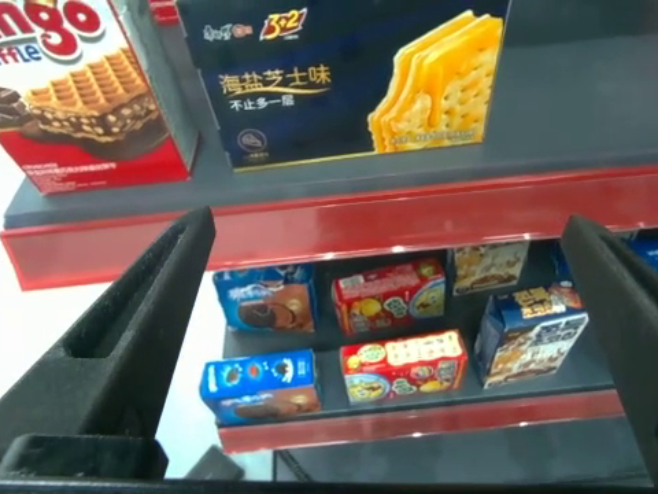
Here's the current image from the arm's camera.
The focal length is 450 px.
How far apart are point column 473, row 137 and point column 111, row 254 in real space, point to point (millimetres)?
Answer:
222 mm
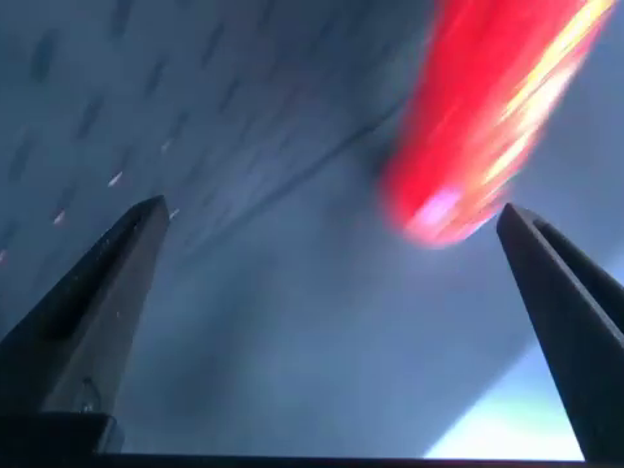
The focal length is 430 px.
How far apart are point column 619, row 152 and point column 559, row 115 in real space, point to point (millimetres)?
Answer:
40 mm
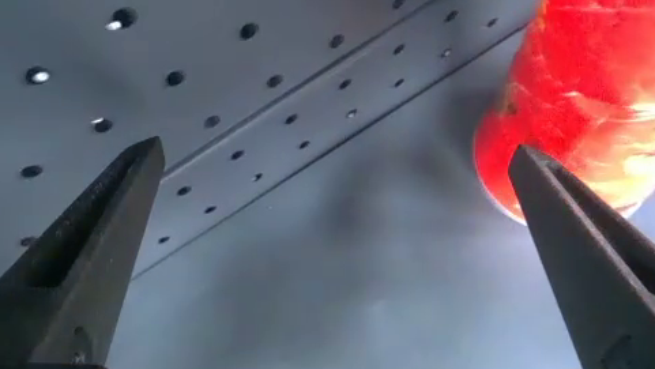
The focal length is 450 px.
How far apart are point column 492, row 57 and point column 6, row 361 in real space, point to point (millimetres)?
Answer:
216 mm
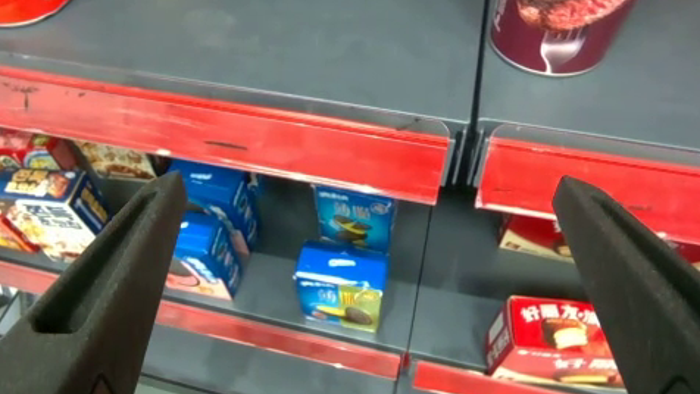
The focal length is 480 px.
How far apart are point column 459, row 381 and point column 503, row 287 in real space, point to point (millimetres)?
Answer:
128 mm
